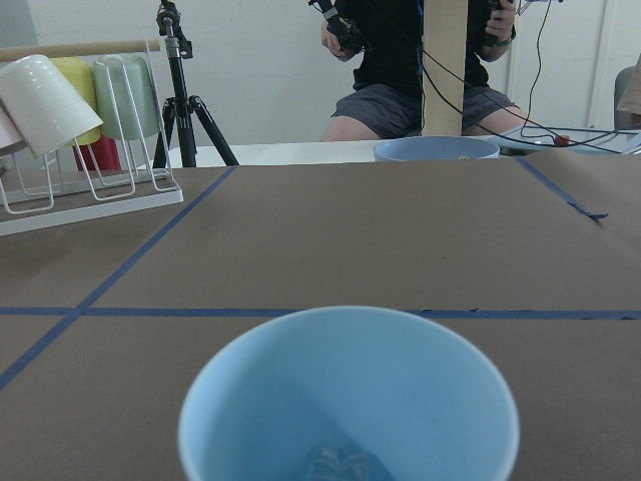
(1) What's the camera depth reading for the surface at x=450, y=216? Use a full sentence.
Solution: From where the picture was taken, the surface at x=450, y=216 is about 45.0 centimeters away.
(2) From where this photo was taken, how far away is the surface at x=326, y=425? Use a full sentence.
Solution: The distance between the lens and the surface at x=326, y=425 is 15.4 centimeters.
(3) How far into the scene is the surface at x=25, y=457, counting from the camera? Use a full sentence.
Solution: The camera is separated from the surface at x=25, y=457 by 20.8 centimeters.
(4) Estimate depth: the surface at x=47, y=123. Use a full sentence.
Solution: The depth of the surface at x=47, y=123 is 45.0 centimeters.
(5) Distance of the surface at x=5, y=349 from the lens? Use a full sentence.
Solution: The surface at x=5, y=349 is at a depth of 28.7 centimeters.
